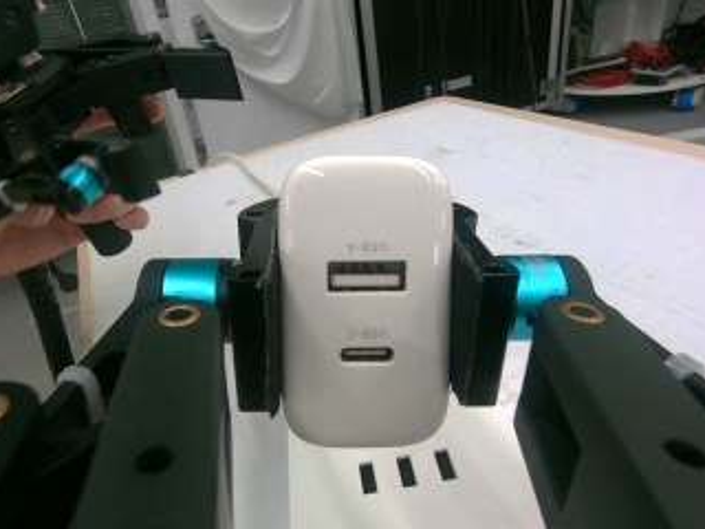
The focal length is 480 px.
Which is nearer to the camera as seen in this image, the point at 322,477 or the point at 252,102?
the point at 322,477

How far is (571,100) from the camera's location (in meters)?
2.686

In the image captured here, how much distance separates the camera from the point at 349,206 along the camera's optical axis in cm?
9.1

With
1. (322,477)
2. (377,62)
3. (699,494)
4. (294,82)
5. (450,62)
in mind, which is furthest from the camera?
(377,62)

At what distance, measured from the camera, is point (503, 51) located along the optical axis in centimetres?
139.8

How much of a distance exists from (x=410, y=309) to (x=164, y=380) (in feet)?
0.162

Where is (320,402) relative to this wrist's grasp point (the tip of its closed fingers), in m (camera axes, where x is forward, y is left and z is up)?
(-0.018, 0.006, -0.021)

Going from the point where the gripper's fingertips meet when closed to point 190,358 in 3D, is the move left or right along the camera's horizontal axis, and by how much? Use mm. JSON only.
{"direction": "left", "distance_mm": 22}

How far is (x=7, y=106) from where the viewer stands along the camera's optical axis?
19.6cm

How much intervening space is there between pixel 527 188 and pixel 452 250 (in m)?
0.358

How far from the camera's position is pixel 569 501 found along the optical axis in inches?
2.64

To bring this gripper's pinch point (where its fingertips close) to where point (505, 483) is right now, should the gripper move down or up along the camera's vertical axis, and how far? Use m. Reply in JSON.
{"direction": "down", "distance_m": 0.067}

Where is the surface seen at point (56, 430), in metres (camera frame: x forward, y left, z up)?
(0.059, 0.038, -0.022)

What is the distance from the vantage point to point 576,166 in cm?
45.2

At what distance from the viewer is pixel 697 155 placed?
1.437 ft

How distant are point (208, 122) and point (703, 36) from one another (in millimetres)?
2695

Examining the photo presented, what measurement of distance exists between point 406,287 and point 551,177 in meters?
0.391

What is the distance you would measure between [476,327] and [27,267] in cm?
29.2

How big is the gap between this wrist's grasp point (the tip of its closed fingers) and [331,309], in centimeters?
2.0

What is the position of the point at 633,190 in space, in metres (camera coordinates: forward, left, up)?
(0.396, -0.222, 0.059)

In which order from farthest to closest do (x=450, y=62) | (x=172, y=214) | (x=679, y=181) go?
(x=450, y=62)
(x=172, y=214)
(x=679, y=181)

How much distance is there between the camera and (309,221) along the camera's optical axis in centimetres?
9.2

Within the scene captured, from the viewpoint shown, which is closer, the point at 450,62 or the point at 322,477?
the point at 322,477

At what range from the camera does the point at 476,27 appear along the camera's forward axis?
135.1 cm

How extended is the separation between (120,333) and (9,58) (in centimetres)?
20.9

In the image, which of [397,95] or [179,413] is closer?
[179,413]

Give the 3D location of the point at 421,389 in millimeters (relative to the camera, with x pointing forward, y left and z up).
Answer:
(96, -13, -24)
